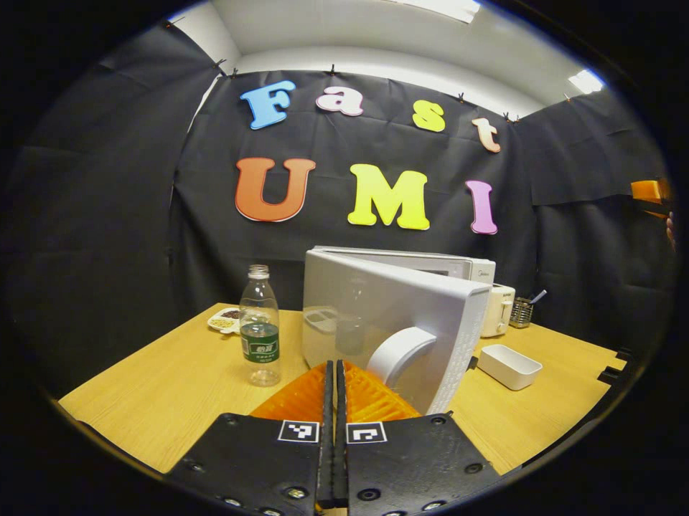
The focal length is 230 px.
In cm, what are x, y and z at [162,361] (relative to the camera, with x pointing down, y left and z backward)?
(21.9, 34.0, -28.3)

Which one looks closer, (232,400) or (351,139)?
(232,400)

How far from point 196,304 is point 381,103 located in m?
1.324

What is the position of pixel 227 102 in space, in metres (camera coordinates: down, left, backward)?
(-0.843, 0.550, -0.733)

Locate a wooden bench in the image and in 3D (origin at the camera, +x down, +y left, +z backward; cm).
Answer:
[174, 388], at (22.9, 26.5, -22.3)

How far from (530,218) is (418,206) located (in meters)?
0.728

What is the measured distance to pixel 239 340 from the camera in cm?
45.5

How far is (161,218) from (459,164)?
4.295 feet

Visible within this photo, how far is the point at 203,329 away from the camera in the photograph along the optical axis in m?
0.471

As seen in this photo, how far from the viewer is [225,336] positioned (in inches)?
18.08

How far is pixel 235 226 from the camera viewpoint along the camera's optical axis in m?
0.783

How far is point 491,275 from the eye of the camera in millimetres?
435

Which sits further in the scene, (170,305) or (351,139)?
(351,139)

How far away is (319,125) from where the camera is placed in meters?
0.843

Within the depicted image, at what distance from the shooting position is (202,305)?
77.0cm

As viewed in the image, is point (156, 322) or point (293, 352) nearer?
point (293, 352)

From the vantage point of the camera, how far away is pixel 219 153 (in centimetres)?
75.1

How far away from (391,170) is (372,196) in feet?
0.531
